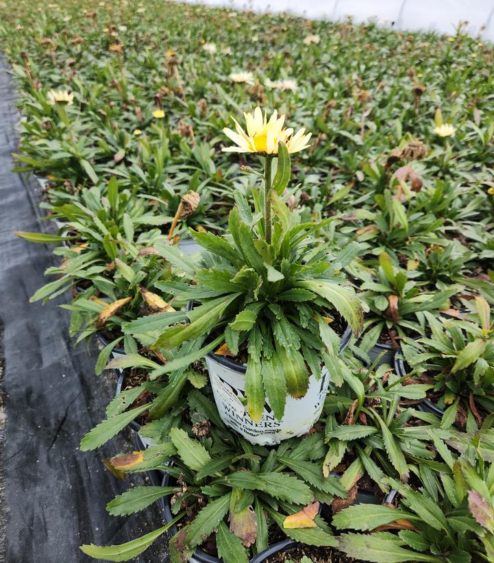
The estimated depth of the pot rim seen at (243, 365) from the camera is 51.3 centimeters.
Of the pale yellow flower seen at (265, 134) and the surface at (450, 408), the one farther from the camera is the surface at (450, 408).
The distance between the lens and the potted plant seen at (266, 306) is 55.2 centimeters.
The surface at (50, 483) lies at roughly 70.5 centimeters from the camera.
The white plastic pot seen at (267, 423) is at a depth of 56.5 centimeters.
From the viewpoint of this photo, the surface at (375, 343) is 77.5 centimeters away.
